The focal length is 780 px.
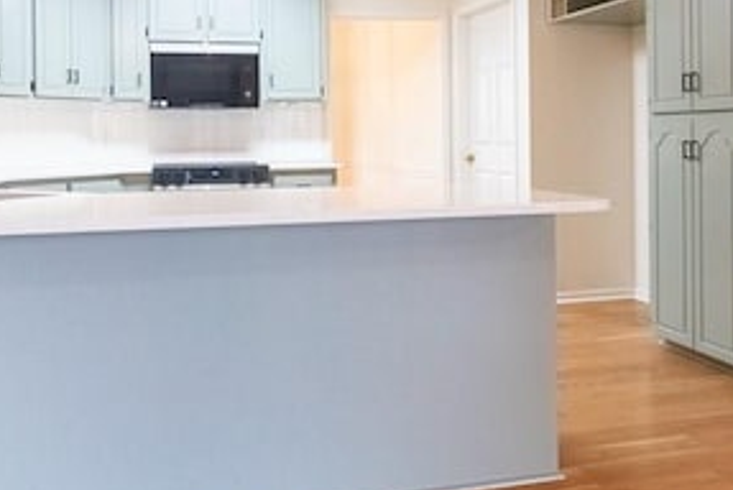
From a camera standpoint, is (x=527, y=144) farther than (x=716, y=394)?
Yes

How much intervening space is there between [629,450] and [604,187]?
96.6 inches

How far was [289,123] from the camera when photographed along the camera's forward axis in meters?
5.87

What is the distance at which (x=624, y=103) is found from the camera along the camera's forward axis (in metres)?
4.87

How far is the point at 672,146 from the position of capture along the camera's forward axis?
384 cm

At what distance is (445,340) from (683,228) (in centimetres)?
197

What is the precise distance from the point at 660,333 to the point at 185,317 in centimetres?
274

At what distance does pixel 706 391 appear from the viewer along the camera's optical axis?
11.1 ft

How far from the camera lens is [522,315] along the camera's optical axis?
245 centimetres

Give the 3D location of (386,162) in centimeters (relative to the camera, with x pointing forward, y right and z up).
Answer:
(698, 18, 77)

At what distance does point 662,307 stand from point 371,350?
2239 millimetres

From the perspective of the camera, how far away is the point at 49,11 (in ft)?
15.4

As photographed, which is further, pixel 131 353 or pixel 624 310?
pixel 624 310

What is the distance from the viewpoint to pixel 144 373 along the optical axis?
215 cm

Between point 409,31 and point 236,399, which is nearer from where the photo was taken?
point 236,399

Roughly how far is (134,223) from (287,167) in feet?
12.1

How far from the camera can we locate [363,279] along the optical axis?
230 centimetres

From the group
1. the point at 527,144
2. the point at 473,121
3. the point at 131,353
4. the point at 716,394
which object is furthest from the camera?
the point at 473,121

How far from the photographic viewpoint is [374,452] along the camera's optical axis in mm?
2390

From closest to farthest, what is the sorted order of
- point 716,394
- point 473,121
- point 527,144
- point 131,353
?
point 131,353
point 716,394
point 527,144
point 473,121

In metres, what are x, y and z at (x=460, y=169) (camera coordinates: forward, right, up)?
(5.91, 0.72, 0.59)

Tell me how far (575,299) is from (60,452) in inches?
139

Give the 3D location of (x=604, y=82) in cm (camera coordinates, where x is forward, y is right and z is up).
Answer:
(483, 149, 103)
